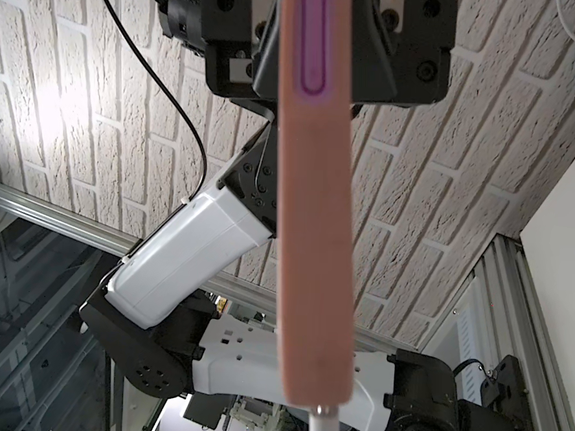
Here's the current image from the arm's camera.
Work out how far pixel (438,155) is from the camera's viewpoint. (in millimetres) 612 mm
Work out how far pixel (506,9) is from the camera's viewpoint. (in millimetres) 505 mm
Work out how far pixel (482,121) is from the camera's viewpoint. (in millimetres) 573 mm
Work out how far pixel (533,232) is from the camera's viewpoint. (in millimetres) 551 mm
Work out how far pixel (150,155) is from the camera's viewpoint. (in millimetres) 734 mm
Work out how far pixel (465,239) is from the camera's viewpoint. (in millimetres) 666 mm
